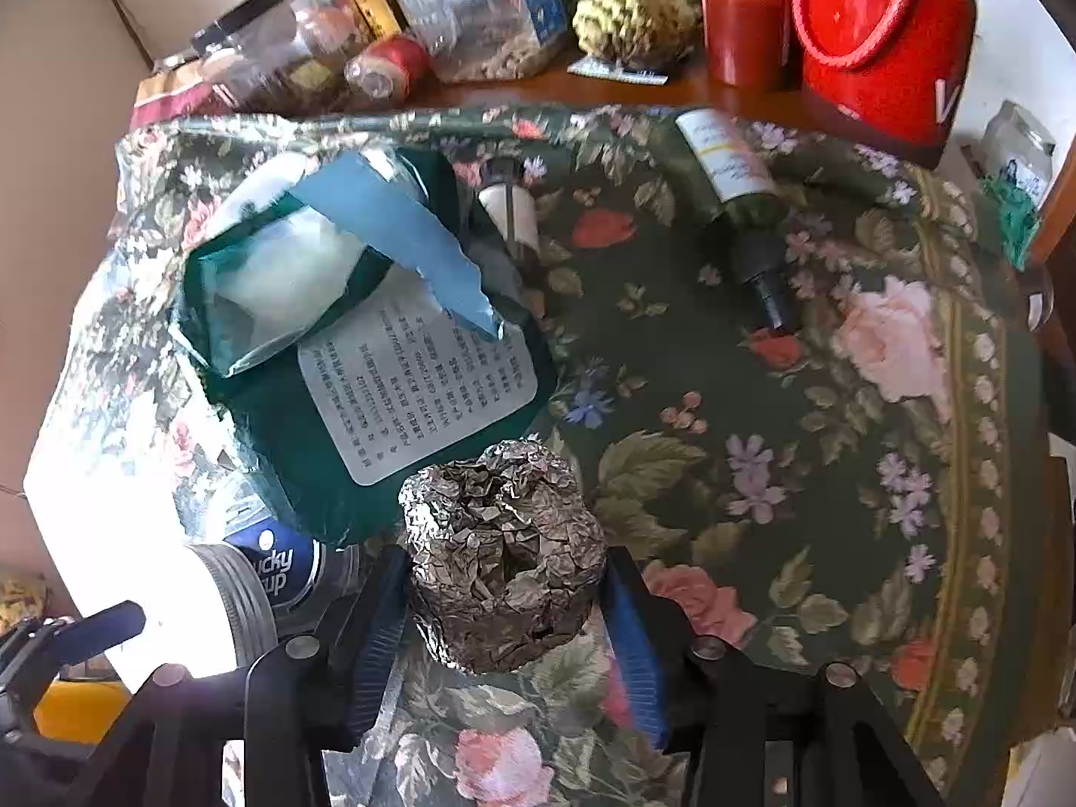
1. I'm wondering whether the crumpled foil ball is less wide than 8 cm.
Yes.
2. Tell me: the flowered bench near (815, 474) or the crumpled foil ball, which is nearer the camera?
crumpled foil ball
